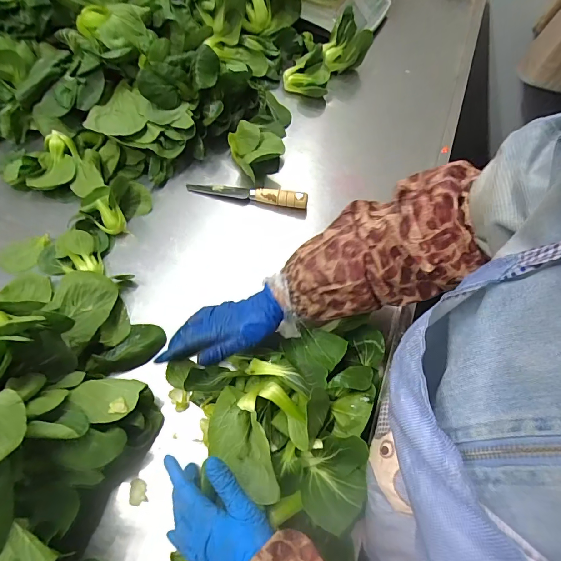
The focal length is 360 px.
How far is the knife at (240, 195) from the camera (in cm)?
59.4
